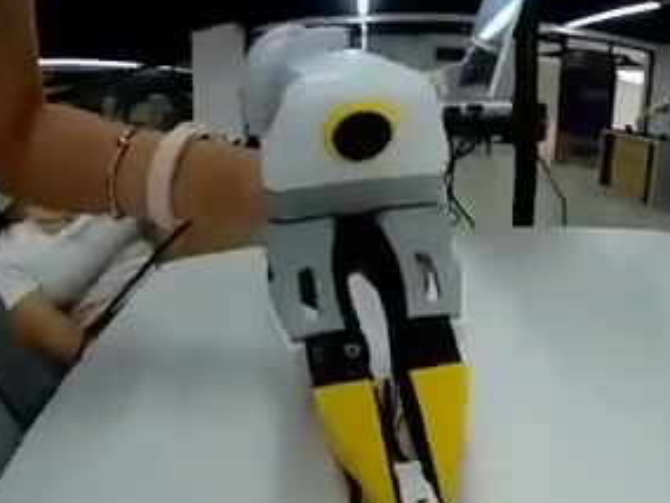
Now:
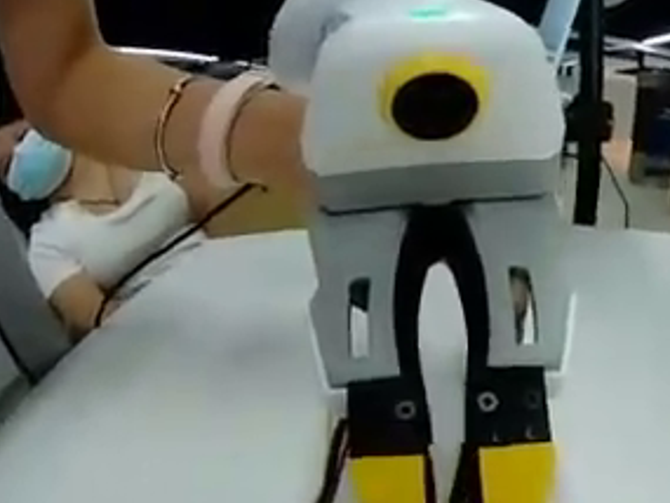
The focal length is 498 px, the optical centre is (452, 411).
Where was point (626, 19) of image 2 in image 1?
[550, 4]
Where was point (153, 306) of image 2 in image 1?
[130, 334]
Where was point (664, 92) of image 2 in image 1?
[588, 73]
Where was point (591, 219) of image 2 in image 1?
[529, 219]
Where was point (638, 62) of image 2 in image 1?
[561, 44]
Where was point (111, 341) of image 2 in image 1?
[94, 372]
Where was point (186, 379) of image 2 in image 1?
[184, 405]
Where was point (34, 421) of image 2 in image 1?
[36, 459]
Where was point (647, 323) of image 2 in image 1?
[595, 319]
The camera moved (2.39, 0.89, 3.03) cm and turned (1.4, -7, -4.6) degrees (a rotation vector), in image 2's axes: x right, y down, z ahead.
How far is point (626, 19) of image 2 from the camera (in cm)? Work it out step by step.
Same point in image 1: (550, 4)
Lens distortion: too large to triangulate
Depth by eye: about 424.0 cm
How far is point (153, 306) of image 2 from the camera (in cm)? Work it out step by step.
Same point in image 1: (130, 334)
Lens distortion: too large to triangulate
Depth by eye: about 33.7 cm
